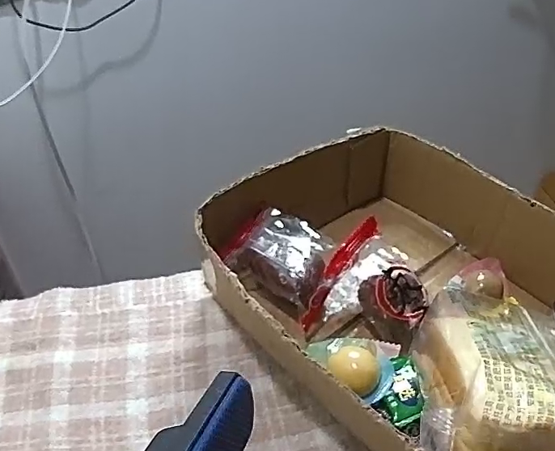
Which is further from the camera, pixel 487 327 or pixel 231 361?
pixel 231 361

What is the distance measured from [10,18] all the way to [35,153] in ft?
0.634

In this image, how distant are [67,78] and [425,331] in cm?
56.8

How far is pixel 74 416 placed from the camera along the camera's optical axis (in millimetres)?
240

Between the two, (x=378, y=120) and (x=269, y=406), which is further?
(x=378, y=120)

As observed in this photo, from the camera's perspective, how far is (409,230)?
13.18 inches

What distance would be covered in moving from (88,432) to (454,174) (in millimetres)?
269

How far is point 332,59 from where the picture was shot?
0.634 metres

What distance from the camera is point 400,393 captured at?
0.222m

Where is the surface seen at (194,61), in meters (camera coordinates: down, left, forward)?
(-0.207, 0.114, 0.613)

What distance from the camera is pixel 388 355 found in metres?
0.249

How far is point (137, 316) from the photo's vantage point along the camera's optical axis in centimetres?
29.3

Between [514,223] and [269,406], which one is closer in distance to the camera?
[269,406]

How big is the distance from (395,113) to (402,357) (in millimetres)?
518

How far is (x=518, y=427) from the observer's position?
0.452 ft

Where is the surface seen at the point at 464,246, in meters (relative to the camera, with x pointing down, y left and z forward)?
(0.014, -0.126, 0.320)

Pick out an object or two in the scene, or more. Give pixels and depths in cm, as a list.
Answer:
- round chocolate treat [392, 295]: 25.3 cm
- small green packet [404, 396]: 22.1 cm
- open cardboard box [526, 210]: 27.2 cm
- yellow jelly cup [352, 364]: 22.9 cm

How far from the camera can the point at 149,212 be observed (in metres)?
0.737
